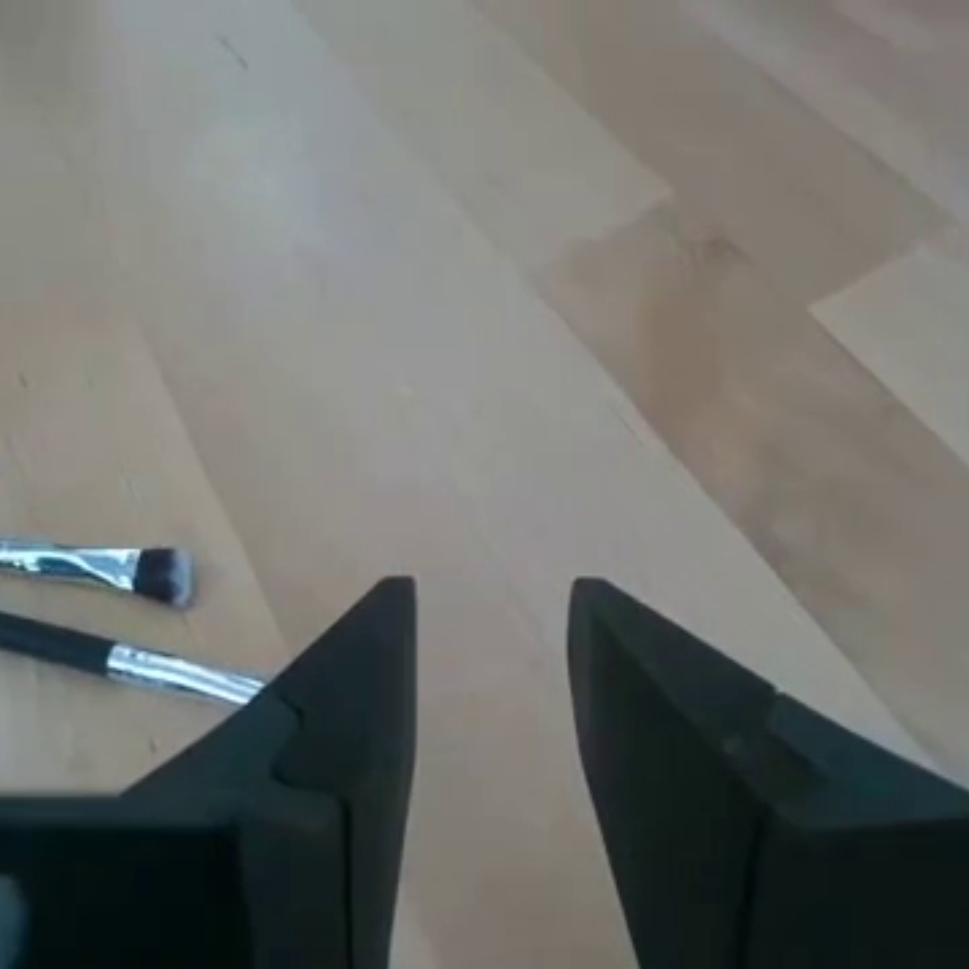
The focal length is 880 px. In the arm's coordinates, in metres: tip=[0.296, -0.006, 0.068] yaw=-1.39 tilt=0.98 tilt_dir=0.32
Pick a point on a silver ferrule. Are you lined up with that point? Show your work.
Silver ferrule: at (106, 566)
Going straight down, the gripper lands at: (547, 792)
Offset right in the image ≈ -0.094 m
Offset up in the image ≈ 0.053 m
Image right, in the arm's axes = (cos(yaw), sin(yaw)) = (cos(-1.39), sin(-1.39)) = (0.180, -0.984)
Image up, in the arm's axes = (-sin(yaw), cos(yaw)) = (0.984, 0.180)
Move = offset right * image right + offset up * image up = -0.094 * (0.180, -0.984) + 0.053 * (0.984, 0.180) = (0.035, 0.102) m
Target = tip + move = (0.296, -0.006) + (0.035, 0.102) = (0.331, 0.096) m
Length of the move = sqrt(0.035^2 + 0.102^2) = 0.108 m
Lined up (within 0.02 m)? 0.108 >= 0.02, so no
